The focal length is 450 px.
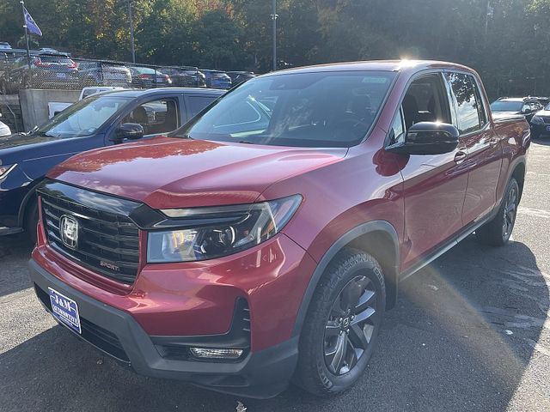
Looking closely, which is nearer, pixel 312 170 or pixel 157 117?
pixel 312 170

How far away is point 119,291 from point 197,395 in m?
0.87

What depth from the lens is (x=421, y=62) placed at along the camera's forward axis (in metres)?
3.49

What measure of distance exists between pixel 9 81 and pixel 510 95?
117ft

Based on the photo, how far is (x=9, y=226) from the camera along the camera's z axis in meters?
4.43

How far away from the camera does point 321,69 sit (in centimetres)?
356

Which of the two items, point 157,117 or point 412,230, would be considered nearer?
point 412,230

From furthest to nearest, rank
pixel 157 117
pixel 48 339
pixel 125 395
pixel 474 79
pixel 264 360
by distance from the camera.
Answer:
pixel 157 117
pixel 474 79
pixel 48 339
pixel 125 395
pixel 264 360

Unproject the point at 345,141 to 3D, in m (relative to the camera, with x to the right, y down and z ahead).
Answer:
(0.43, -0.40, 2.77)

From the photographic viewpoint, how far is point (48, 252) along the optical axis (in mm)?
2625

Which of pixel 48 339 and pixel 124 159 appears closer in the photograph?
pixel 124 159

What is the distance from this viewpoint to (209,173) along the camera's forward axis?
222 centimetres

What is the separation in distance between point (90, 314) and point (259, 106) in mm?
2113

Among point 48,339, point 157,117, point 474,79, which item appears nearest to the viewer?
point 48,339

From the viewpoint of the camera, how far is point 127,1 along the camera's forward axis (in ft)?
138

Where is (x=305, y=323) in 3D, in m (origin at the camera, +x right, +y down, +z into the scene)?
(0.15, 0.58, 2.20)

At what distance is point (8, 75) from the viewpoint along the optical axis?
16.2 m

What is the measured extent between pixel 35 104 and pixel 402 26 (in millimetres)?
26954

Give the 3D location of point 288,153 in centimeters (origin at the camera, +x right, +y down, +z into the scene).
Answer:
(8, -31, 259)

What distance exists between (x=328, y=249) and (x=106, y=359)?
170 centimetres

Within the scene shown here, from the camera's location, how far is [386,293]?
114 inches

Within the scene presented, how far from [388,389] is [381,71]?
2.12 meters

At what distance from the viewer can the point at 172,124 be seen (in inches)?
229
